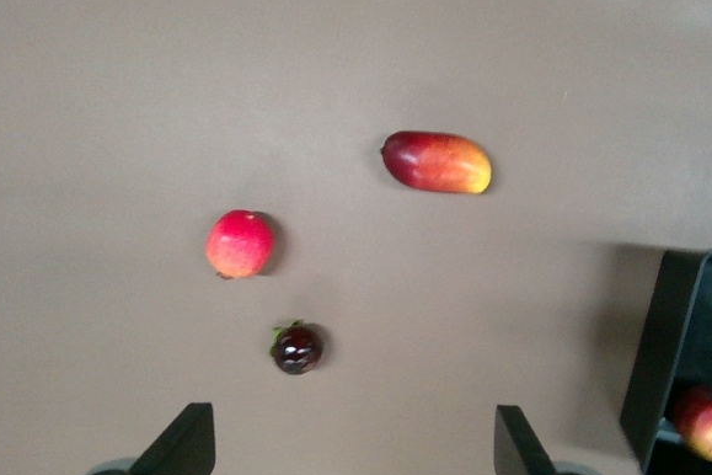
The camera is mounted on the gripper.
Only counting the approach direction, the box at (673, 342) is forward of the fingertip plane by 29.1 cm.
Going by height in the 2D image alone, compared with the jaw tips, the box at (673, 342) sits higher.
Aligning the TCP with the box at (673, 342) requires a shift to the right.
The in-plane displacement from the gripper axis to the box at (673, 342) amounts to 29.0 cm to the right and 5.4 cm down.
